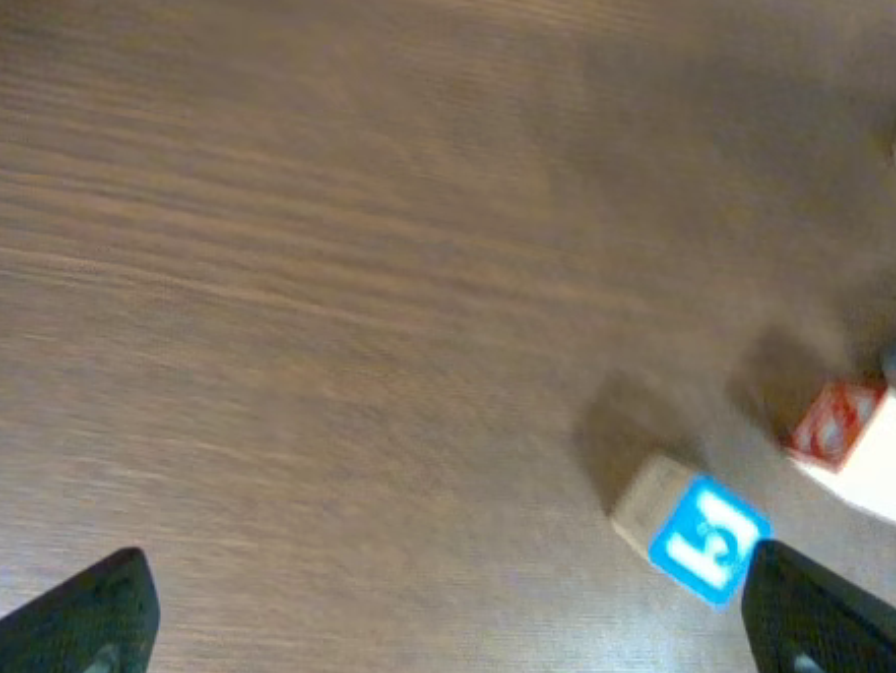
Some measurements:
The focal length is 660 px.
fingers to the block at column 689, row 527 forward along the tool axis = 8.1 cm
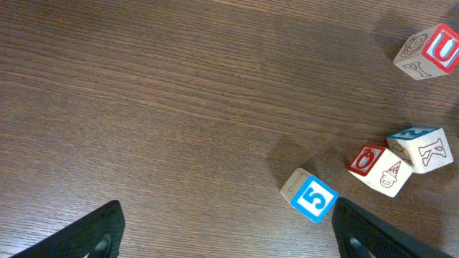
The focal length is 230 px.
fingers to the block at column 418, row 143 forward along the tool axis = 9.4 cm
